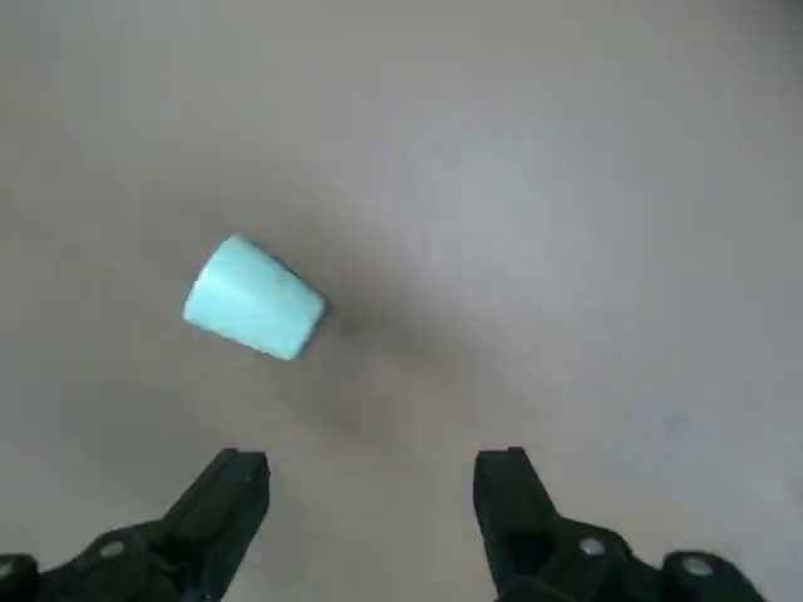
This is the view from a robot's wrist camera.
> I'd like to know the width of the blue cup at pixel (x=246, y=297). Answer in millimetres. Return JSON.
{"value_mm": 89}
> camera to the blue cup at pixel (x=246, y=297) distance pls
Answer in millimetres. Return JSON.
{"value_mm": 345}
